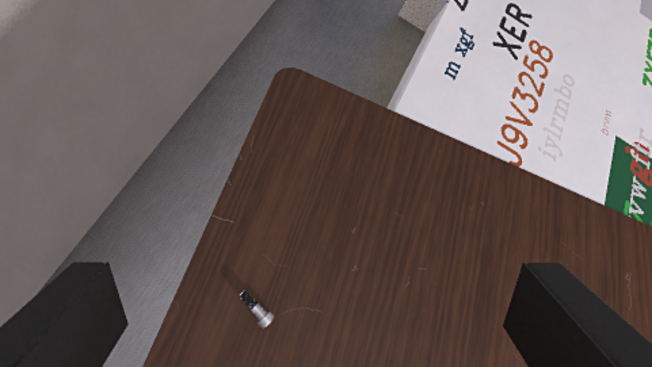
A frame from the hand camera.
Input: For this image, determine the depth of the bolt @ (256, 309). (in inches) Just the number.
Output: 7.2
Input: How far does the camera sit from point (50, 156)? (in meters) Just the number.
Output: 0.473
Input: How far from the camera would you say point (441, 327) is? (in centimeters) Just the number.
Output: 21.7
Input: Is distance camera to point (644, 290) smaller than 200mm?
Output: No.
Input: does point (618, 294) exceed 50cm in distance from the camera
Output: No.
